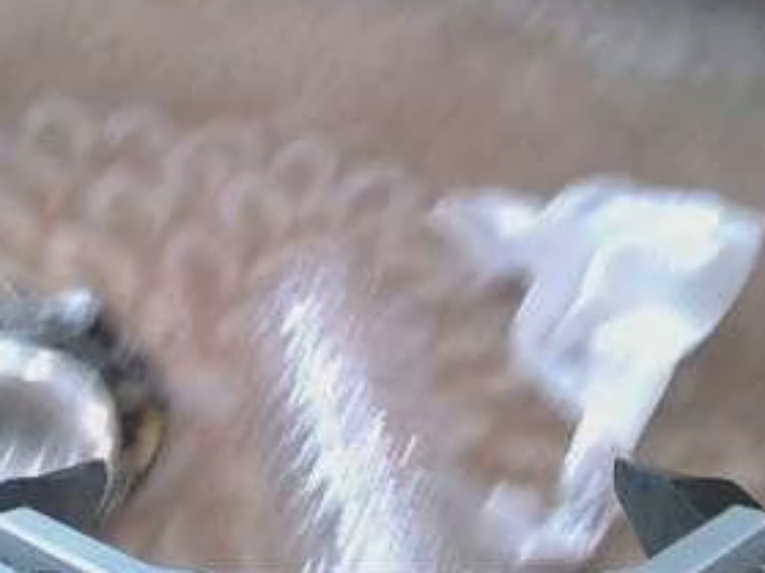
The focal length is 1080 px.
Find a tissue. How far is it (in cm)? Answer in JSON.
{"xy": [610, 291], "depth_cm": 45.4}
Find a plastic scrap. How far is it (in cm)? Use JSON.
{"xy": [338, 404], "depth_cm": 39.9}
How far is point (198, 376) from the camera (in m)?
0.40
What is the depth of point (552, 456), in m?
0.41
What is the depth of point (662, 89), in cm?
76.1
